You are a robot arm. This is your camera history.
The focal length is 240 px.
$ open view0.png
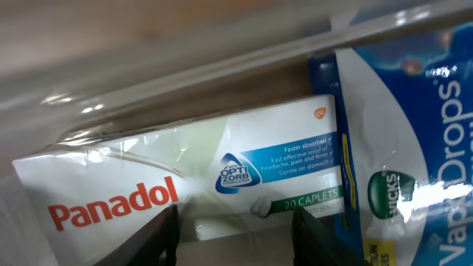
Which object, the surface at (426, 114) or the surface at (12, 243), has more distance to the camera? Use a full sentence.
Given the surface at (426, 114) and the surface at (12, 243), the farther one from the lens is the surface at (12, 243).

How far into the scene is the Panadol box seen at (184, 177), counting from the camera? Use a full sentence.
The Panadol box seen at (184, 177) sits 8.9cm from the camera.

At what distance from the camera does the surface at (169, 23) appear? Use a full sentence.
From the viewpoint of this photo, the surface at (169, 23) is 10.4cm away.

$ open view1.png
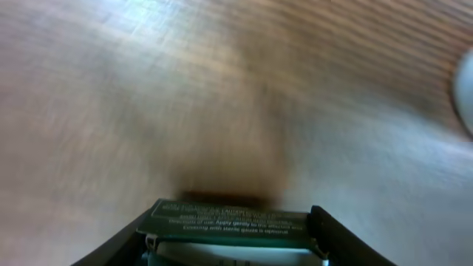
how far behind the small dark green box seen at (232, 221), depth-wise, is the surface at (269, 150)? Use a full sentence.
The surface at (269, 150) sits deeper in the scene than the small dark green box seen at (232, 221), by 2.5cm.

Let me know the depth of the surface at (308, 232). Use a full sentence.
The camera depth at the surface at (308, 232) is 7.5cm.

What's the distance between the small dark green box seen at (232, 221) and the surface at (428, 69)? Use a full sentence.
A string stretched from the small dark green box seen at (232, 221) to the surface at (428, 69) would measure 9.2cm.

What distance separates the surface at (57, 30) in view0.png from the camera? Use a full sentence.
The camera depth at the surface at (57, 30) in view0.png is 10.1cm.

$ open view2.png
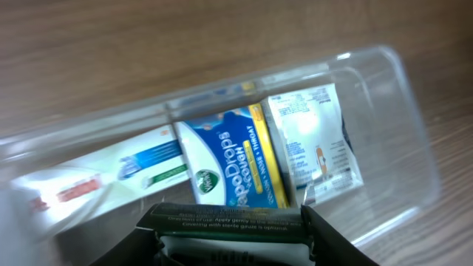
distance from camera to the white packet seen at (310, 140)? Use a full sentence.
Judging by eye, the white packet seen at (310, 140) is 21.8cm from the camera.

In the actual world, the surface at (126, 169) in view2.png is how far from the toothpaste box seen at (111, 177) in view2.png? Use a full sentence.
Measured point to point, the surface at (126, 169) in view2.png and the toothpaste box seen at (111, 177) in view2.png are 1.2cm apart.

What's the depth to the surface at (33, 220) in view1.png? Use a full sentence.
Measured from the camera, the surface at (33, 220) in view1.png is 11.4cm away.

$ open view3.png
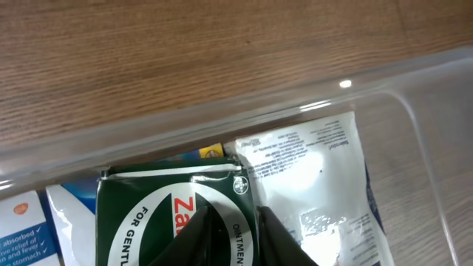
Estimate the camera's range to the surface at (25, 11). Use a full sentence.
The surface at (25, 11) is at a depth of 13.2cm.

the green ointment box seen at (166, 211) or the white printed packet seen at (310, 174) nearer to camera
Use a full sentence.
Of the two, the green ointment box seen at (166, 211) and the white printed packet seen at (310, 174), the one nearest the camera is the green ointment box.

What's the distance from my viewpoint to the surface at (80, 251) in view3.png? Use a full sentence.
The distance from the camera to the surface at (80, 251) in view3.png is 9.9cm.

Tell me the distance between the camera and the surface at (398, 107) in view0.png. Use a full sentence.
The surface at (398, 107) in view0.png has a depth from the camera of 8.1cm.

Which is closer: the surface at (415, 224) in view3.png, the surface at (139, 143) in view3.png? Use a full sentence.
Of the surface at (415, 224) in view3.png and the surface at (139, 143) in view3.png, the lower depth value goes to the surface at (139, 143) in view3.png.

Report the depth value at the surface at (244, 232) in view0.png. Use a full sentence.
The surface at (244, 232) in view0.png has a depth from the camera of 9.6cm.

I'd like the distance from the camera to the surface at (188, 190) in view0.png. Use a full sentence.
The camera sees the surface at (188, 190) in view0.png at a depth of 9.1cm.

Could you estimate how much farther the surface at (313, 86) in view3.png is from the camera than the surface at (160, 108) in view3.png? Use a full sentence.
The surface at (313, 86) in view3.png is farther from the camera than the surface at (160, 108) in view3.png by 3.6cm.

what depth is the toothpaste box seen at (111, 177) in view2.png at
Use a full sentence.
From the lens, the toothpaste box seen at (111, 177) in view2.png is about 18.8cm away.

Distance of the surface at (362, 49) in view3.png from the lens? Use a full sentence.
The surface at (362, 49) in view3.png is at a depth of 20.3cm.

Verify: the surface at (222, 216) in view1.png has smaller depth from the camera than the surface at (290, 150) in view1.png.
Yes.

